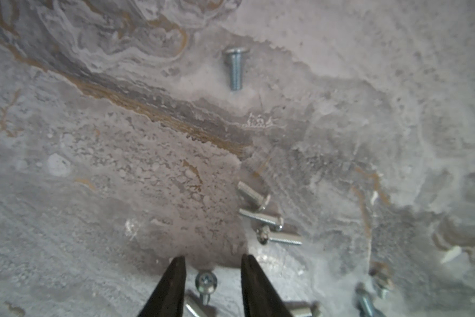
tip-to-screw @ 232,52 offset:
0.3 inches right, 3.6 inches up, 0.8 inches forward
